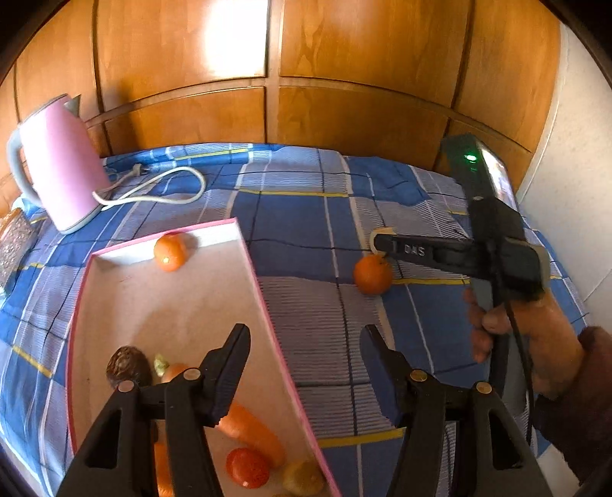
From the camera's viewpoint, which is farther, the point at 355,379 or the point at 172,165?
the point at 172,165

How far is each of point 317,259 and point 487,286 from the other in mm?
178

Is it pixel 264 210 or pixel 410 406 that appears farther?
pixel 264 210

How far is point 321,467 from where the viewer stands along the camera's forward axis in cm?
10.3

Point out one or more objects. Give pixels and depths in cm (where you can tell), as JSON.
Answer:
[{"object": "tomato", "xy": [247, 466]}, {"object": "loose orange", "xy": [372, 275], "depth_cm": 21.9}, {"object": "dark round fruit", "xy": [126, 369], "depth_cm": 13.0}, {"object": "pink-rimmed tray", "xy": [260, 291]}, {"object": "patterned metal box", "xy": [15, 245]}, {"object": "pink kettle", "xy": [57, 168]}]

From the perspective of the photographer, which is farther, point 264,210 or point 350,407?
point 264,210

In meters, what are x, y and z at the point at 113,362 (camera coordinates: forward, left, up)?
(0.131, 0.154, -0.078)

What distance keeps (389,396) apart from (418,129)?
1.732 ft

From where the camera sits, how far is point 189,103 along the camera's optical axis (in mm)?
336

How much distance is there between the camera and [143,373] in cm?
13.6

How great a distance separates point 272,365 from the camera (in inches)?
6.81

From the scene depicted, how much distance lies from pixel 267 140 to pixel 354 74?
0.223m

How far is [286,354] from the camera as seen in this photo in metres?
0.184

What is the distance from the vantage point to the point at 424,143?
429 mm

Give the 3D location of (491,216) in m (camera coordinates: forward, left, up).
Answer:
(0.109, -0.116, 0.031)

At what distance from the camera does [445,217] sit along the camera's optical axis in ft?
1.043

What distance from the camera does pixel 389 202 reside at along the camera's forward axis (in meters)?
0.349

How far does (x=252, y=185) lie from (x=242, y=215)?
81 millimetres
